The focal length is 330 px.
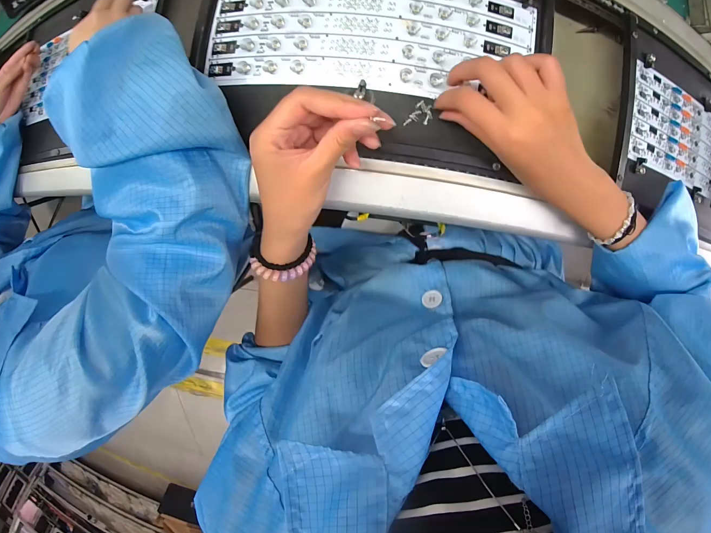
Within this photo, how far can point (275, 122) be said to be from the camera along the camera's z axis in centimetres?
18.6

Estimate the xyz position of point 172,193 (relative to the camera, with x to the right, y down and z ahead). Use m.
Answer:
(-0.139, -0.055, 0.218)

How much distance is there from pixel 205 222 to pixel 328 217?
254mm

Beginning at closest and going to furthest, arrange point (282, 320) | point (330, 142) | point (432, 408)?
point (432, 408), point (330, 142), point (282, 320)

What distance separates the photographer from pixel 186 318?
23.7cm

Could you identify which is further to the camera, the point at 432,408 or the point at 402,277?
the point at 402,277

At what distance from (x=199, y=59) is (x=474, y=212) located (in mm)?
292

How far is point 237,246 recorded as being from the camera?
1.037 ft

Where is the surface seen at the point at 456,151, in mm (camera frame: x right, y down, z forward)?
(86, -100, 263)

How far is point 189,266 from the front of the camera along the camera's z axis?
9.63 inches

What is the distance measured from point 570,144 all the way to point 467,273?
17.2 centimetres

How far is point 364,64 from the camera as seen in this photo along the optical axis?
24.0 cm

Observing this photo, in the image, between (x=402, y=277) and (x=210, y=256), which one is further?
(x=402, y=277)

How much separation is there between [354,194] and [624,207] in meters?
0.236

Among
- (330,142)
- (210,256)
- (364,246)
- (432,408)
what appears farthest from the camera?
(364,246)

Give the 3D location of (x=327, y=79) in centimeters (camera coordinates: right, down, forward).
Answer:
(-2.7, -15.7, 24.6)

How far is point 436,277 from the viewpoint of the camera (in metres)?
0.327

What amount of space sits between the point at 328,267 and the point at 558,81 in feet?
1.376

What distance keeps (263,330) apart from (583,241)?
1.137 ft

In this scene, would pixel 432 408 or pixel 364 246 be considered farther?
pixel 364 246

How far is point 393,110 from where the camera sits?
0.254 metres

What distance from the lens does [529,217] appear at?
270 mm

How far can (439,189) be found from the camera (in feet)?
0.892
